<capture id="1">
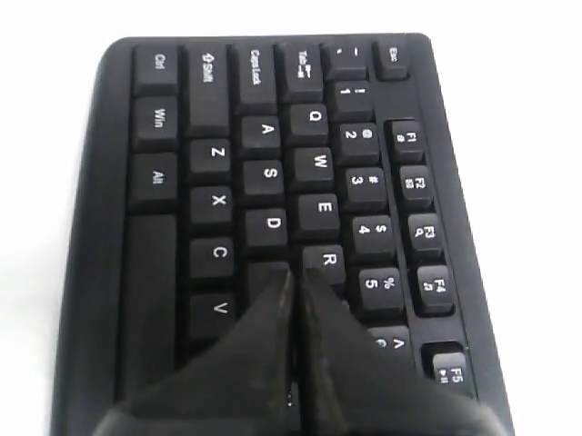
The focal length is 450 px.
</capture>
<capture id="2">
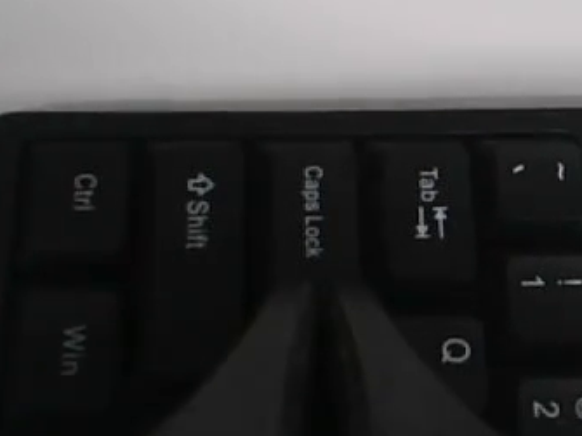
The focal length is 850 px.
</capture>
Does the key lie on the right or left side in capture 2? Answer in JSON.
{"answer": "right"}
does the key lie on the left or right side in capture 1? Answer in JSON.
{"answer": "left"}
